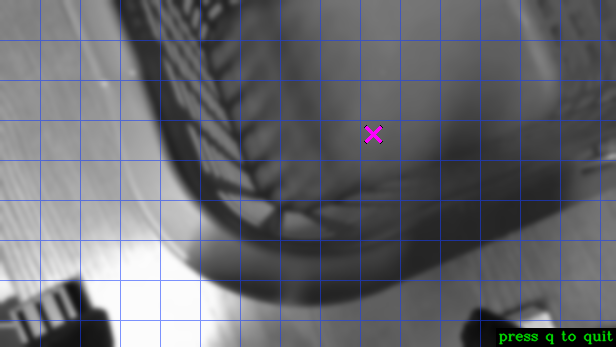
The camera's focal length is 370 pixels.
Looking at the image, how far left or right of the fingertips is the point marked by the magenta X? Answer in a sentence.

It's 100 mm right.

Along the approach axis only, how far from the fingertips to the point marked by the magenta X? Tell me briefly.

Roughly 330 mm ahead of the tips.

